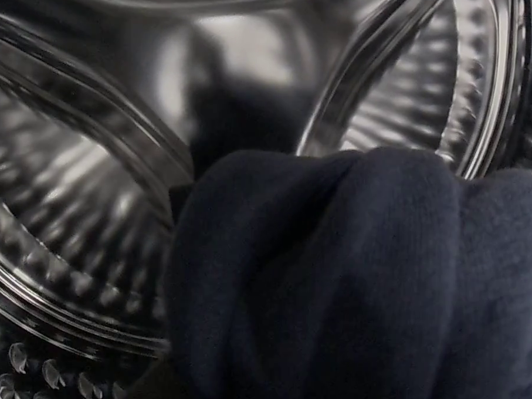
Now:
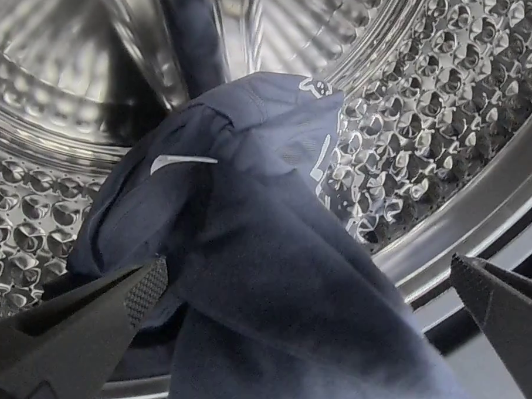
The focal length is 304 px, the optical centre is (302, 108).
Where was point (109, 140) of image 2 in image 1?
[148, 336]
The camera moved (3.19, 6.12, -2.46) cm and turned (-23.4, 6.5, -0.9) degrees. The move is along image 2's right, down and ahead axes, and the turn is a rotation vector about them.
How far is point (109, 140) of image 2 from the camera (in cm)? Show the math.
Same point in image 1: (148, 336)
Lens distortion: too large to triangulate
Estimated depth ~ 25.4 cm
